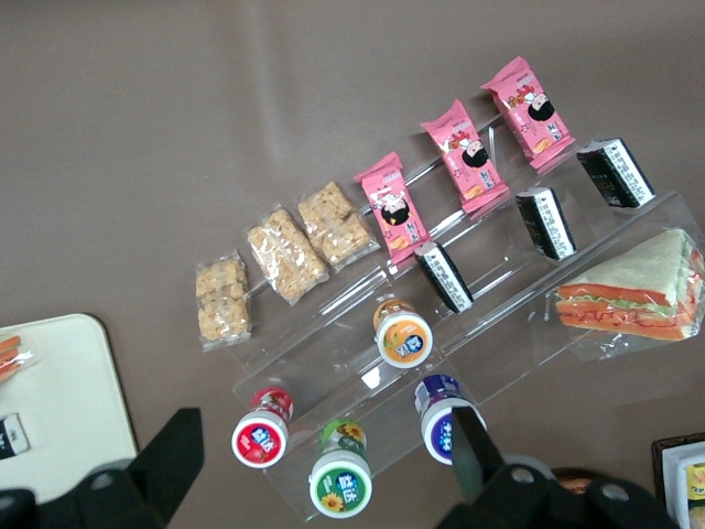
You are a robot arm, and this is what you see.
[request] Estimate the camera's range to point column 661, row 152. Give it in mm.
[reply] 567mm
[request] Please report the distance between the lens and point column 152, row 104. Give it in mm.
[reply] 555mm
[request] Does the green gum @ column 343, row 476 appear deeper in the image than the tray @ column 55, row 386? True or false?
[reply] false
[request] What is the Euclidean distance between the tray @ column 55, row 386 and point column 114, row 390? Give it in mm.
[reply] 83mm
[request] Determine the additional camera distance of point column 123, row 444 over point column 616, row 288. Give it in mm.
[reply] 232mm
